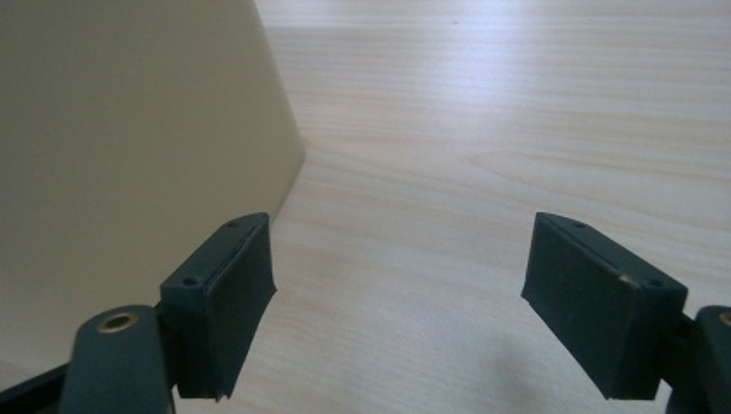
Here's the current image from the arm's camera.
### Which sits further from the lens, pixel (54, 57) or pixel (216, 19)?
Pixel (216, 19)

### Camera-to-pixel (183, 378) range? A rough figure will do.
Roughly 3 inches

### Does pixel (247, 90) sit beyond the 10 inches mark from the camera?
Nope

### Check whether the distance from the camera to pixel (228, 94) is below 3 inches.
Nope

### Can you tell how far pixel (554, 152) is from the camera? A rough figure will do.
Roughly 7 inches

### Where along the depth axis is pixel (504, 385), counting from the camera? A rough figure will do.
Roughly 5 inches

